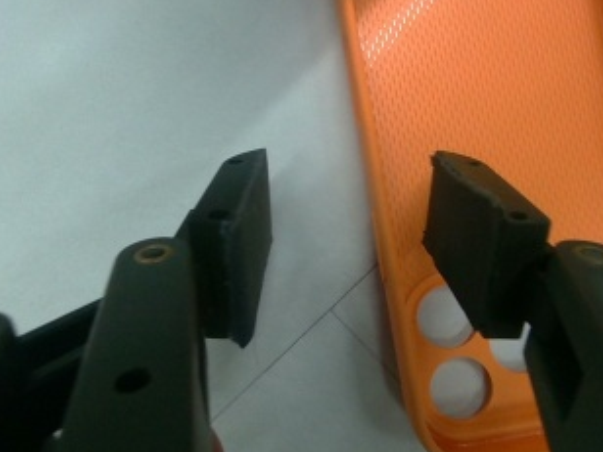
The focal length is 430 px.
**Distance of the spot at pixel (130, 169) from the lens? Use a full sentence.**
The distance between the lens and the spot at pixel (130, 169) is 11.6 cm.

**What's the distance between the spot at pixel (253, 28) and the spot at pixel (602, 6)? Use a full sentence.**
The distance of the spot at pixel (253, 28) from the spot at pixel (602, 6) is about 9.7 cm.

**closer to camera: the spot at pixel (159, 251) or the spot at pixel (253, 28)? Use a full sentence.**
Of the two, the spot at pixel (159, 251) and the spot at pixel (253, 28), the one nearest the camera is the spot at pixel (159, 251).

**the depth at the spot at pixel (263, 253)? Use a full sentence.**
The distance from the camera to the spot at pixel (263, 253) is 9.4 cm.

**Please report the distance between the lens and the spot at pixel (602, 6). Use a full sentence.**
The spot at pixel (602, 6) is at a depth of 11.4 cm.

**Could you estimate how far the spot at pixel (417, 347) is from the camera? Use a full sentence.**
The camera is separated from the spot at pixel (417, 347) by 11.3 cm.

